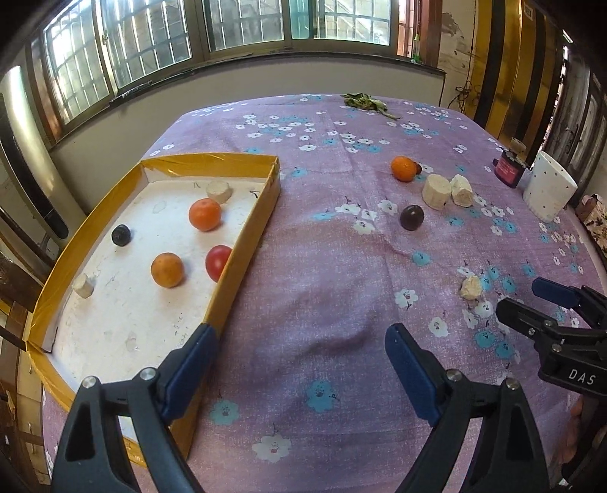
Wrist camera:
Work out how far the dark fruit @ (120, 235) is from the camera's viewpoint.
21.7 centimeters.

Work out how far the red fruit @ (218, 262) is from the camera's viewpoint.
18.2 centimeters.

Work out how far the yellow tray @ (243, 243) is from the camera's viewpoint.
18.3 centimeters.

Work out how far the point at (335, 264) is from the camera's viewpoint.
20.7 centimeters.

Work out how far the point at (167, 372) is from the camera's viewpoint.
7.0 centimeters.

Work out how far the point at (330, 308) is from the camera's viewpoint.
18.3 centimeters.

Which one's nearer, the point at (217, 68) or the point at (195, 366)?
The point at (195, 366).

